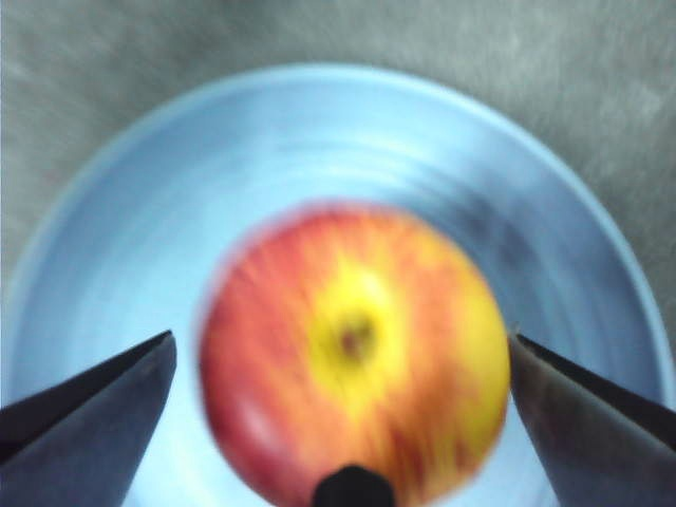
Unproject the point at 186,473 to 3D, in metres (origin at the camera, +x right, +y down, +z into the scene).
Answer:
(-0.053, 0.073, 0.158)

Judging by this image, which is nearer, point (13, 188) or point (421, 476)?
point (421, 476)

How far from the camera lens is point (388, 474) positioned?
3.29 inches

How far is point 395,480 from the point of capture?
0.275 feet

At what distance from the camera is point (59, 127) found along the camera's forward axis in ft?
0.608

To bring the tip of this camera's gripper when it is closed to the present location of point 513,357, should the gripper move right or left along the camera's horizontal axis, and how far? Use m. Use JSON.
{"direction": "right", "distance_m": 0.045}

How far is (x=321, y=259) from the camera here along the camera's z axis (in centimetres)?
9.1

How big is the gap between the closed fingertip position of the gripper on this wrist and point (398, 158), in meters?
0.066

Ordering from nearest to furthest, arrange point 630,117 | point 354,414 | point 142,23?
1. point 354,414
2. point 630,117
3. point 142,23

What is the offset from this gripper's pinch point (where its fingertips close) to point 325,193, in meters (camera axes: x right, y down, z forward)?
(-0.007, -0.046, 0.032)

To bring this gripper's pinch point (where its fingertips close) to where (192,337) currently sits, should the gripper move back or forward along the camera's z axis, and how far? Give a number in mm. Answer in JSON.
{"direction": "forward", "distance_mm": 29}

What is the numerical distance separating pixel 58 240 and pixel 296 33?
0.110 metres

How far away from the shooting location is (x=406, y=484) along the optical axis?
8.4cm

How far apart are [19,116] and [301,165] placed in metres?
0.118

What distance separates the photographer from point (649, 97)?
5.99 inches

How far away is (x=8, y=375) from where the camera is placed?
0.170 meters

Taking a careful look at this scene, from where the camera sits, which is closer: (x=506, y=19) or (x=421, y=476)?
(x=421, y=476)

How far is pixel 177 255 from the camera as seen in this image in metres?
0.168

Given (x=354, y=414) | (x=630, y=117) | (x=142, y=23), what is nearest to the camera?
(x=354, y=414)

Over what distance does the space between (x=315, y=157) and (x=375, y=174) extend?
0.022 m

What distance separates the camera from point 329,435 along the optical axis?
85mm

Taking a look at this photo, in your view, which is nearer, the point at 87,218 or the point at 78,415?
the point at 78,415

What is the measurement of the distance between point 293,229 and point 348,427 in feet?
0.127

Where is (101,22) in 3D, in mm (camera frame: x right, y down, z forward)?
(-96, -90, 188)

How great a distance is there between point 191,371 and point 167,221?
0.173ft

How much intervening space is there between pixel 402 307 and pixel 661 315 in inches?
3.95

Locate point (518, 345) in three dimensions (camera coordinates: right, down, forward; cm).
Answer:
(4.5, 2.5, 12.5)
